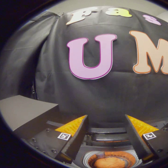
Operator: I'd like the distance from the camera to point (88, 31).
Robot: 0.394m.
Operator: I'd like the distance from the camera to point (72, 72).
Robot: 0.455m.
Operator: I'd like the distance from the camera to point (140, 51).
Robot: 0.291m.
